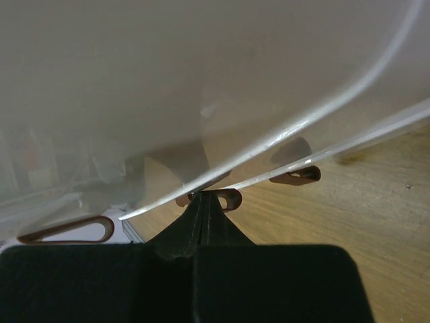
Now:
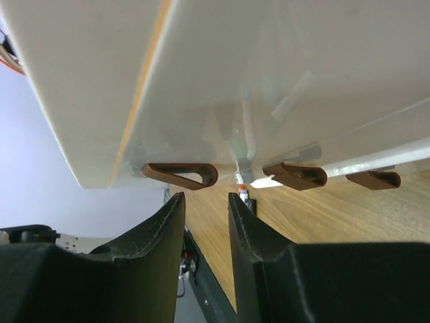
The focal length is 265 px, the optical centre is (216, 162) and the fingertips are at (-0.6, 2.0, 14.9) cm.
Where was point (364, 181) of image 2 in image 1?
[287, 180]
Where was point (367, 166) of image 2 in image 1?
[284, 170]
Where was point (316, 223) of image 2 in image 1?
[264, 222]
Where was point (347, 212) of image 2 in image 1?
[289, 206]
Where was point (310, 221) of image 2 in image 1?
[259, 221]
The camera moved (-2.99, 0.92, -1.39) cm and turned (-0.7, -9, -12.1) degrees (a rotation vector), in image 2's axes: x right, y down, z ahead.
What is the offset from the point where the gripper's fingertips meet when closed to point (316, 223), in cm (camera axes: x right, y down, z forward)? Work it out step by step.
Match in image 1: (264, 222)
Lens distortion: small
Corrected for the turn = (264, 222) rotated by (0.7, 9, 12.1) degrees = (294, 234)
Parallax in x = 294 - 316 = -22 px
Pixels from centre = 294 - 216 = 78 px
Depth = (focal length · move right - pixels from centre · move ahead) / parallax = (265 · (-2.99) - 78 · (-1.39)) / (-22) = (-792.35 - (-108.42)) / (-22) = -683.93 / (-22) = 31.1 cm
Right of the camera = (x - centre x) · depth / focal length = (316 - 216) · 31.1 / 265 = 11.7 cm
Down from the camera = (y - centre y) · depth / focal length = (223 - 162) · 31.1 / 265 = 7.2 cm
Offset = (right, down, depth) - fingertips = (11.7, 7.2, 31.1) - (-0.6, 2.0, 14.9) = (12.3, 5.2, 16.2) cm
Between the fingers? no
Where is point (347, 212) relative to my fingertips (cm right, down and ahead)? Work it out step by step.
Match in image 1: (289, 206)
Lens distortion: small
Corrected for the turn = (289, 206) rotated by (0.7, 9, 12.1) degrees = (324, 225)
Parallax in x = 324 - 347 = -23 px
Pixels from centre = 324 - 216 = 108 px
Depth = (focal length · move right - pixels from centre · move ahead) / parallax = (265 · (-2.99) - 108 · (-1.39)) / (-23) = (-792.35 - (-150.12)) / (-23) = -642.23 / (-23) = 27.9 cm
Right of the camera = (x - centre x) · depth / focal length = (347 - 216) · 27.9 / 265 = 13.8 cm
Down from the camera = (y - centre y) · depth / focal length = (212 - 162) · 27.9 / 265 = 5.3 cm
Offset = (right, down, depth) - fingertips = (13.8, 5.3, 27.9) - (-0.6, 2.0, 14.9) = (14.4, 3.3, 13.0) cm
Between the fingers? no
